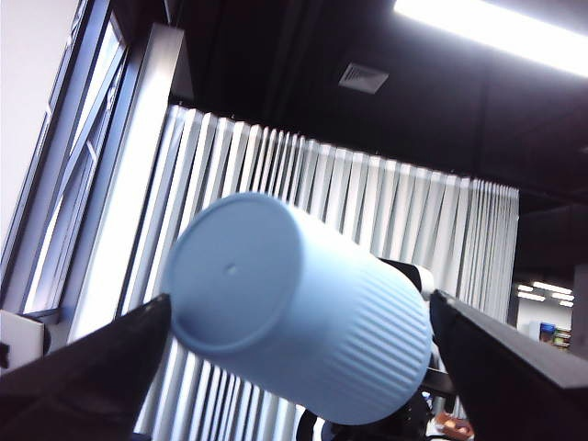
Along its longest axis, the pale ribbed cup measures four inches.
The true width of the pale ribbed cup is two inches.
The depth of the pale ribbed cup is five inches.
